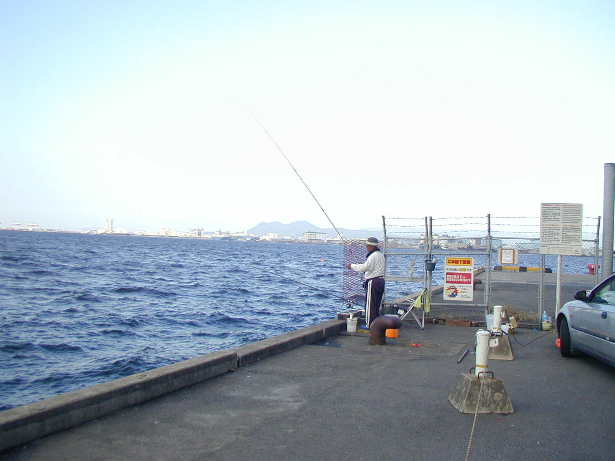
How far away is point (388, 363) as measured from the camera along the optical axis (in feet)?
25.8

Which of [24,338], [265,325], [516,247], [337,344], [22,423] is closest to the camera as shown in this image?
[22,423]

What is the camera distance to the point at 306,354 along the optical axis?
8336 mm

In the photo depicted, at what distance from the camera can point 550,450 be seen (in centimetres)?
455

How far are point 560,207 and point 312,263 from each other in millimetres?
54281

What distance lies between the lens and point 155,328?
1658 centimetres

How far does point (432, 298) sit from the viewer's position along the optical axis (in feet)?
55.6

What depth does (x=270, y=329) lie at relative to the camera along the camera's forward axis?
55.3ft

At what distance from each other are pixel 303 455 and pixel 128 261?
49038 millimetres

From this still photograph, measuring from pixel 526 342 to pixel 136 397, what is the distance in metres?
7.35

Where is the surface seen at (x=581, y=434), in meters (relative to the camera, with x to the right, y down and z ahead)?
(2.55, 1.90, 4.94)

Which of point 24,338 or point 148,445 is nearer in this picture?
point 148,445

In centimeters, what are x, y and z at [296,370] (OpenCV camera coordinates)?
(-14, 192, 729)

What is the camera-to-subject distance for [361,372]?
7.27 metres

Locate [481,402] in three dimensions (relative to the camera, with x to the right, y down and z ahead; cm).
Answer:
(180, 177, 548)

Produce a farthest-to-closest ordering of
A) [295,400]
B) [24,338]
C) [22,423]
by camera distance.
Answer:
[24,338] → [295,400] → [22,423]

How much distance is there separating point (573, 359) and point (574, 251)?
3042 millimetres

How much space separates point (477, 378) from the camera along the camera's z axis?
5523mm

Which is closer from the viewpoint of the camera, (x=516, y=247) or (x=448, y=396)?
(x=448, y=396)

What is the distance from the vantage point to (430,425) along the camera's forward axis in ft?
16.9

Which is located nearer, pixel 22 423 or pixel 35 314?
pixel 22 423

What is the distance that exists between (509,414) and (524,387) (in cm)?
131

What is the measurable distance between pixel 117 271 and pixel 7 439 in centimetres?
3701
